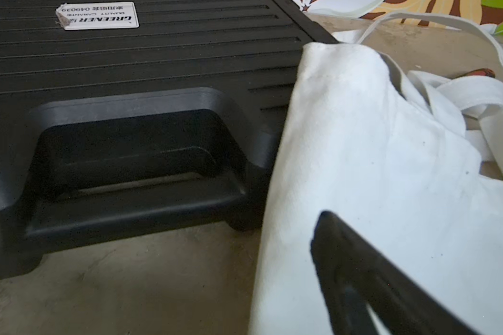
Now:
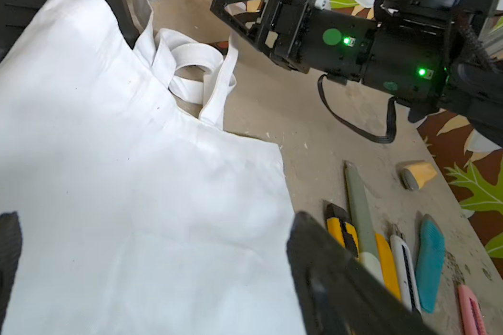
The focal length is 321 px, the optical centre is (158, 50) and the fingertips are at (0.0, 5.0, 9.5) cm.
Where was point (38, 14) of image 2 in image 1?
[297, 86]
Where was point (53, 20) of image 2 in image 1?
[324, 86]
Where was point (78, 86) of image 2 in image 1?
[374, 160]
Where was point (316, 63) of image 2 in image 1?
out of view
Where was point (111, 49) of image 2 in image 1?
[390, 105]
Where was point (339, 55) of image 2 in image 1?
out of view
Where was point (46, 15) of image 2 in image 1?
[310, 84]
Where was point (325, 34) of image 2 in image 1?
out of view
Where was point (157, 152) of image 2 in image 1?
[473, 240]
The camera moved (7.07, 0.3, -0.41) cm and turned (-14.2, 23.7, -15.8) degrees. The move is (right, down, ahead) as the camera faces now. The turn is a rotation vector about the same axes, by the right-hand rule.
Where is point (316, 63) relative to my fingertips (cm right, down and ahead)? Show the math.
Same point in image 1: out of view, so can't triangulate
Depth ≈ 30.0 cm
Right of the camera = (x − centre x) × depth ÷ focal length = (316 − 158) × 30.0 ÷ 321 = 14.8 cm
Down from the camera = (y − centre y) × depth ÷ focal length = (63 − 50) × 30.0 ÷ 321 = 1.2 cm
Offset = (right, down, depth) − fingertips = (14.8, 1.2, 30.0) − (0.0, 5.0, 9.5) = (14.8, -3.8, 20.5) cm
Between the fingers? no
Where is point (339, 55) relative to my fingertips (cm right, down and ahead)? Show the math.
Same point in image 1: out of view, so can't triangulate
Depth ≈ 28.5 cm
Right of the camera = (x − centre x) × depth ÷ focal length = (339 − 158) × 28.5 ÷ 321 = 16.1 cm
Down from the camera = (y − centre y) × depth ÷ focal length = (55 − 50) × 28.5 ÷ 321 = 0.4 cm
Offset = (right, down, depth) − fingertips = (16.1, 0.4, 28.5) − (0.0, 5.0, 9.5) = (16.1, -4.6, 19.0) cm
Between the fingers? no
